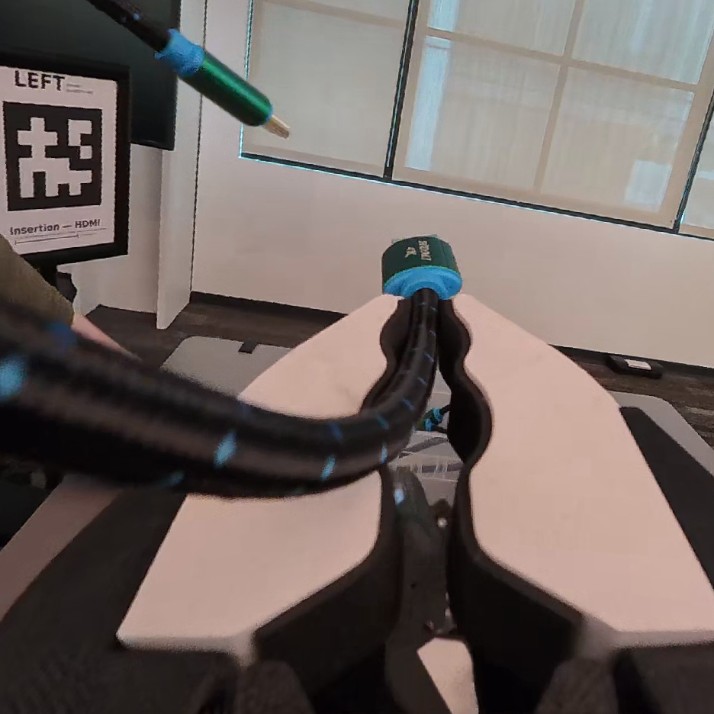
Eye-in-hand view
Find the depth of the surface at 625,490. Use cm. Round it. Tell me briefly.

The surface at 625,490 is at a depth of 8 centimetres.

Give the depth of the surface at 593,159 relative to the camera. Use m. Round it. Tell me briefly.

The surface at 593,159 has a depth from the camera of 2.97 metres.

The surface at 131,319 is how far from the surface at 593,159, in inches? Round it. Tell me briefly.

A string stretched from the surface at 593,159 to the surface at 131,319 would measure 93 inches.

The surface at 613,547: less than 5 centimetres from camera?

no

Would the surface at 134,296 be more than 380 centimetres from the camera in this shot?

no

